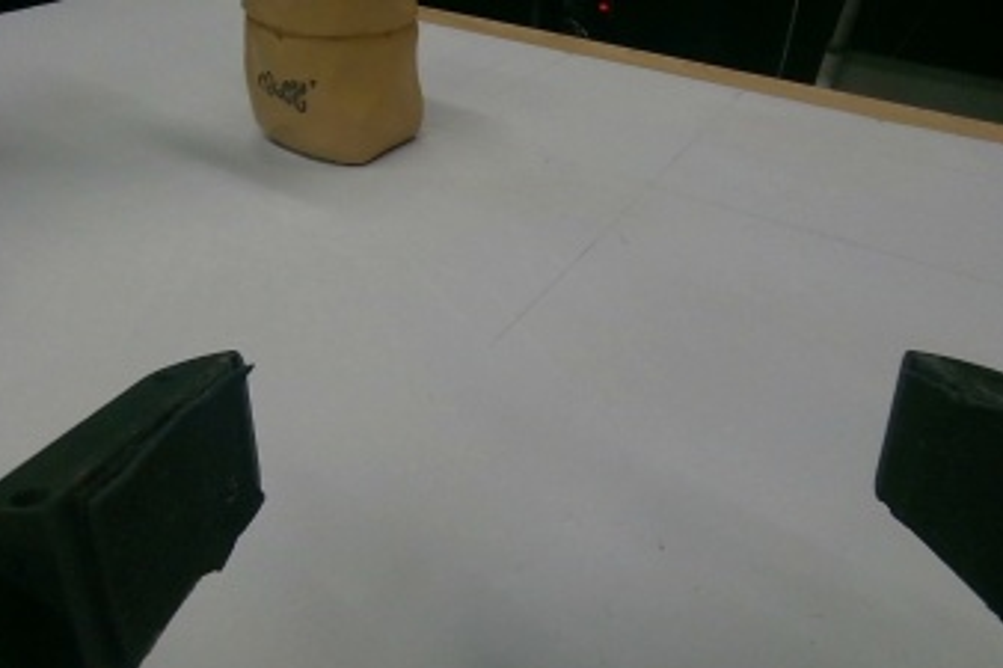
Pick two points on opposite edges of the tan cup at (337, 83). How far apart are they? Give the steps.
Actual span ≈ 8.0 cm
Opposite edges: (247, 83), (419, 83)
Apparent span = 419 - 247 = 172 px
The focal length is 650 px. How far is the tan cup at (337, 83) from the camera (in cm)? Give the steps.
Distance = focal length × actual span / apparent span = 650 × 8.0 / 172 = 30.2 cm
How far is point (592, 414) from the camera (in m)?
0.190
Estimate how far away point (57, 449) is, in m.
0.063
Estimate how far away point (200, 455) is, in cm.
7.3
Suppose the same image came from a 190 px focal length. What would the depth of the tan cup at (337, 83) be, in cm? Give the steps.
Distance = focal length × actual span / apparent span = 190 × 8.0 / 172 = 8.8 cm
